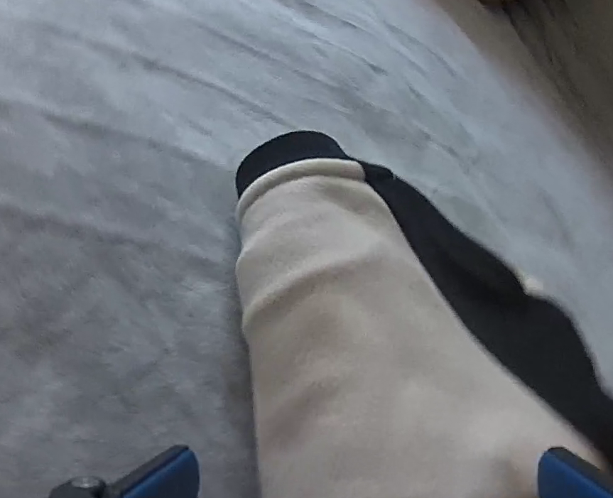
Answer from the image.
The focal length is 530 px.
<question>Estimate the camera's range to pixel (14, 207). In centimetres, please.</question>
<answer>I'd estimate 15.3 cm.</answer>
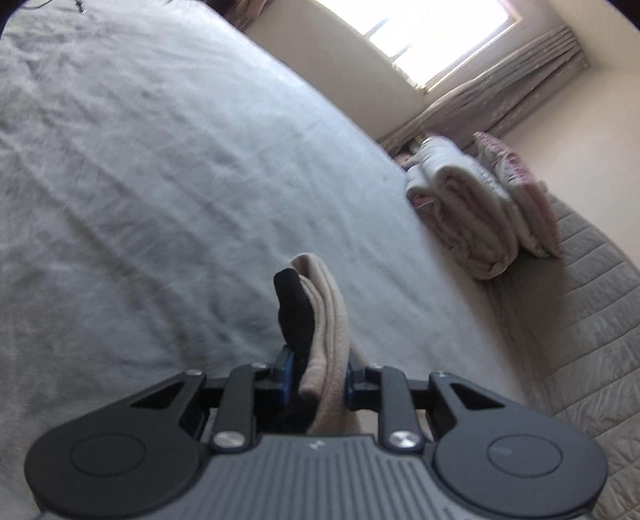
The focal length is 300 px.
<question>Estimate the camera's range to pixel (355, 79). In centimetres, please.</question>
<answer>I'd estimate 188.9 cm.</answer>
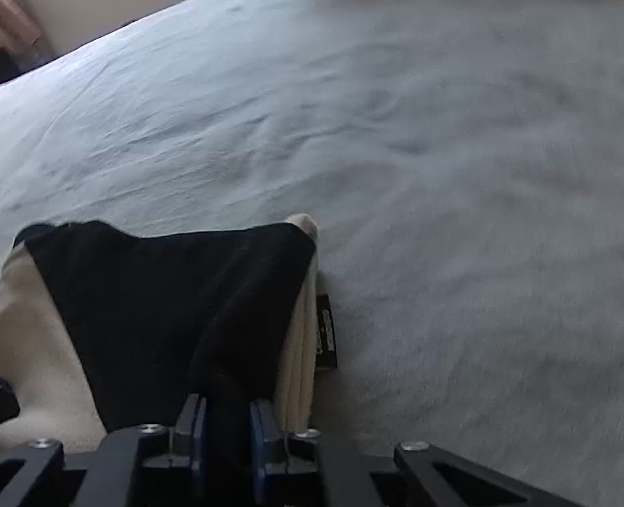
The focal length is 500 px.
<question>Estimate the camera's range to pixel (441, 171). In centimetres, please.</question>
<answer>I'd estimate 29.0 cm.</answer>
